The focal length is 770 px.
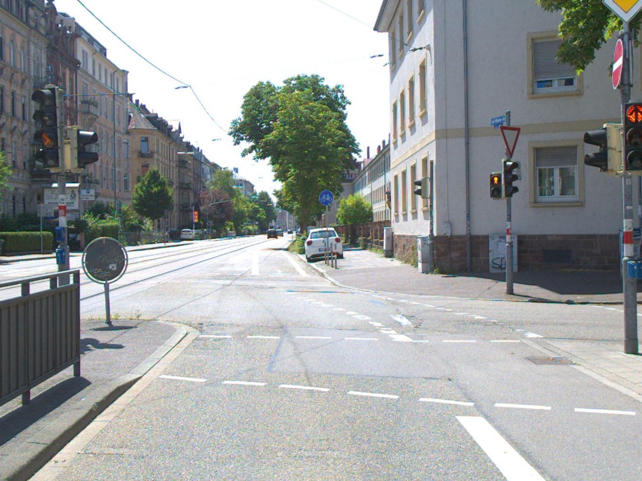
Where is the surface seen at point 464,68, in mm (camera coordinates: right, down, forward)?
(4273, -4881, 22945)

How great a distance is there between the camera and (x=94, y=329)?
11340mm

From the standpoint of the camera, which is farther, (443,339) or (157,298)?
(157,298)

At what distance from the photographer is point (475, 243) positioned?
907 inches

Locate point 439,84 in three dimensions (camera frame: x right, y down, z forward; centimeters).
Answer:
(355, -448, 2325)

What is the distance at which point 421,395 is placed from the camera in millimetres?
7477

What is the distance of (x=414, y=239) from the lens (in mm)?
27801

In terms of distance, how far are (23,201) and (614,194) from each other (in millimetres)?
50059

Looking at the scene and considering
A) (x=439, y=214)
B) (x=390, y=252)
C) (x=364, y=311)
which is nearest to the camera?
(x=364, y=311)

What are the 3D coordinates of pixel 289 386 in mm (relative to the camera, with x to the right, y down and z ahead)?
(-311, 1376, 7647)

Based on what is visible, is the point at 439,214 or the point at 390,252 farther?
the point at 390,252

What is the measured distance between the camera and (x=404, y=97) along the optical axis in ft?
98.1

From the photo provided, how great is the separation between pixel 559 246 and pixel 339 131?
142ft

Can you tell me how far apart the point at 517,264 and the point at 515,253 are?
31cm

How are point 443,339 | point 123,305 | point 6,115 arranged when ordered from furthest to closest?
1. point 6,115
2. point 123,305
3. point 443,339

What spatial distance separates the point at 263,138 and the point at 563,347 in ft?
172

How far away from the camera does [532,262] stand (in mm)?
22523

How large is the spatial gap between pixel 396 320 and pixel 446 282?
8138mm

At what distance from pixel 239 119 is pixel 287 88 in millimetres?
4530

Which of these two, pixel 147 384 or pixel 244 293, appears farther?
pixel 244 293

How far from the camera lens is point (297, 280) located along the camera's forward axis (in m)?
24.1

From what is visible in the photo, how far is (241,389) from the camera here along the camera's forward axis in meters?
7.61

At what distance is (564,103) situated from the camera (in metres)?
22.1
